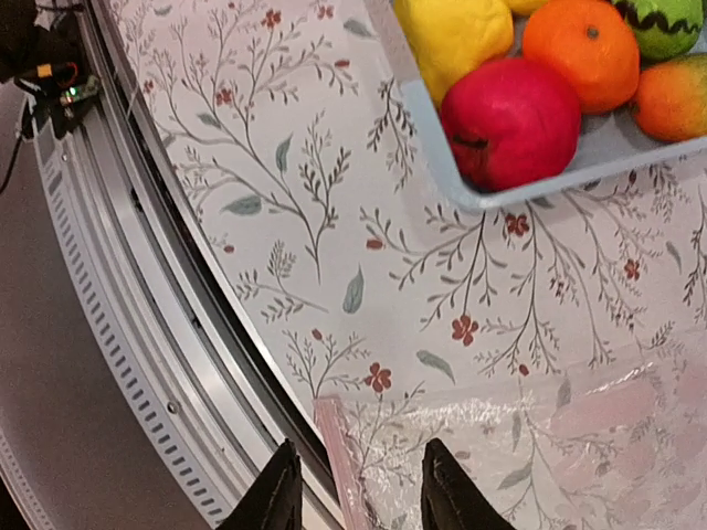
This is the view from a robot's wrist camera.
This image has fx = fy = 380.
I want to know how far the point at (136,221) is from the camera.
277 millimeters
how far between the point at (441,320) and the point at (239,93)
221 millimeters
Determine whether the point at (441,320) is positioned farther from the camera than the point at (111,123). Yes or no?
no
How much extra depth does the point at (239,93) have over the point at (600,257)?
53 millimeters
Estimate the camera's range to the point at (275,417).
251 millimeters
